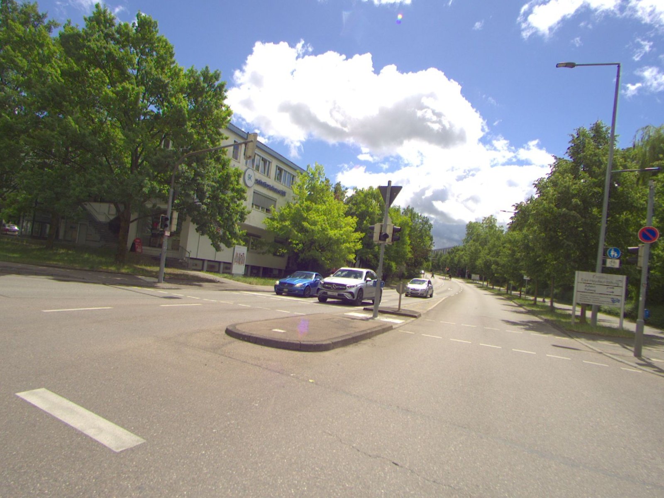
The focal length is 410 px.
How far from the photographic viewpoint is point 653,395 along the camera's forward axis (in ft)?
22.4

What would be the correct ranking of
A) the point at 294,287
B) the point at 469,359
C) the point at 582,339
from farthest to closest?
the point at 294,287 > the point at 582,339 > the point at 469,359

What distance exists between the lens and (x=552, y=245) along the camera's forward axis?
18.0m

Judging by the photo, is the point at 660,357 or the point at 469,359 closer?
the point at 469,359

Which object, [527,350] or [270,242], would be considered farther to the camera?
[270,242]

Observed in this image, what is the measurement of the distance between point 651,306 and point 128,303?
2770 centimetres

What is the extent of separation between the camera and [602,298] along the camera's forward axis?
51.3ft

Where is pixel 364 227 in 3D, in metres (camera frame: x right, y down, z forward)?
(3.68, -2.39, 47.86)

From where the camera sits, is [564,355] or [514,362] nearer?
[514,362]

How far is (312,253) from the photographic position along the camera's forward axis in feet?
109

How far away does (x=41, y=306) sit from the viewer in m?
8.02

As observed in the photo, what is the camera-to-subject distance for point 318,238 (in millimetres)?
33538

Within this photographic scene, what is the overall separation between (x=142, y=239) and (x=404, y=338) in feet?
91.3

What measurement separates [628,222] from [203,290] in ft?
58.8

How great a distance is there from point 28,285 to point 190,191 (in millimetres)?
7762

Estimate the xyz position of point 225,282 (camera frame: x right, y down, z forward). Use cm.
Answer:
(-624, 189, 2369)

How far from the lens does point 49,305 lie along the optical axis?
821cm

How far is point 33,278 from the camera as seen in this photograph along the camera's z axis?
13.3 m

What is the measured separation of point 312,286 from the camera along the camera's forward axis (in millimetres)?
20651

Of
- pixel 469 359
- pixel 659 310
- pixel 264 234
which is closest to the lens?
pixel 469 359

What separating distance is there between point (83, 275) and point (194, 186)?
18.7ft

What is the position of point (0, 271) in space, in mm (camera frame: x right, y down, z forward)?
(-11545, 743, 13710)

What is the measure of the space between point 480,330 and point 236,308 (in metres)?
7.56
